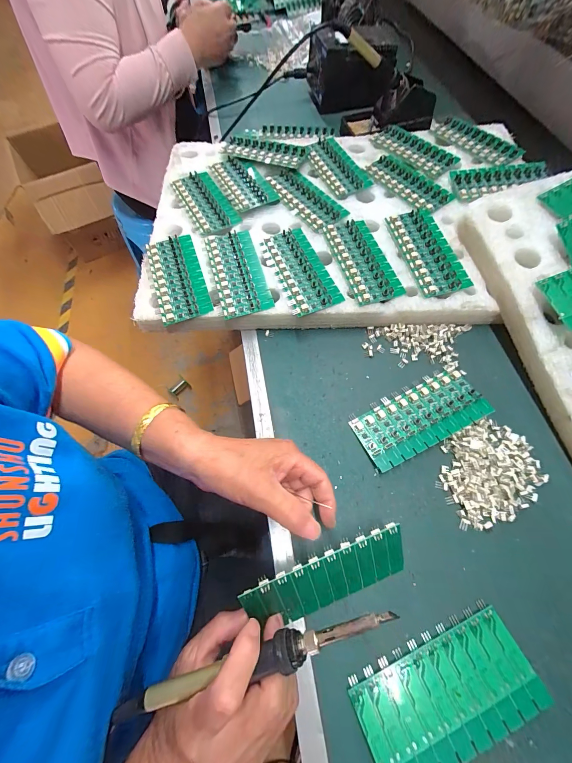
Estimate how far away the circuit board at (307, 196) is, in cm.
42.6
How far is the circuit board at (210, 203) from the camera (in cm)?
43.0
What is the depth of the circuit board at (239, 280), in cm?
37.4
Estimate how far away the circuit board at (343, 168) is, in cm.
45.6
